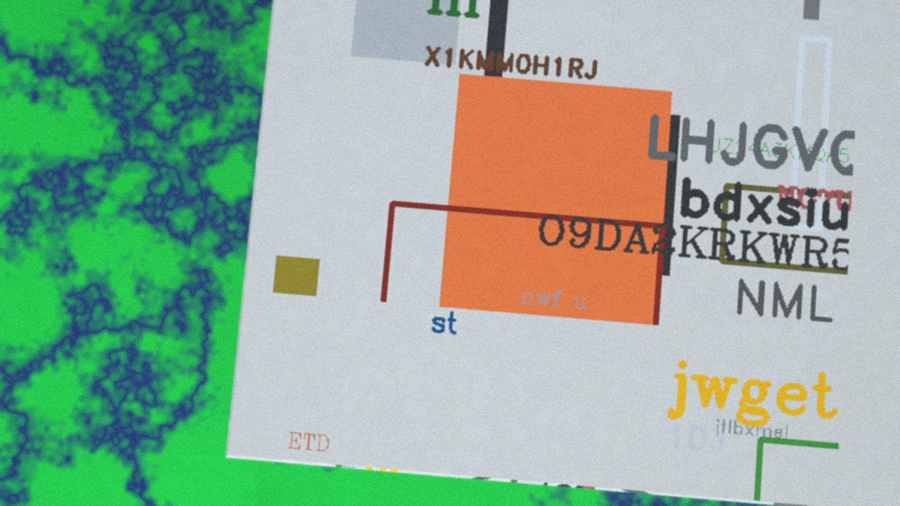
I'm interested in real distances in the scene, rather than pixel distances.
- est. distance pixel (870, 147) to pixel (705, 466): 102 millimeters
- 3D distance between pixel (307, 476) and pixel (243, 412): 63 millimeters
- which farther pixel (307, 476) vs pixel (858, 372): pixel (307, 476)
- range pixel (858, 372) to pixel (350, 466): 143 millimeters
- pixel (350, 466) observed depth: 337 millimeters
- viewer distance to pixel (705, 466): 336 millimeters
- pixel (243, 412) camera distance: 338 millimeters
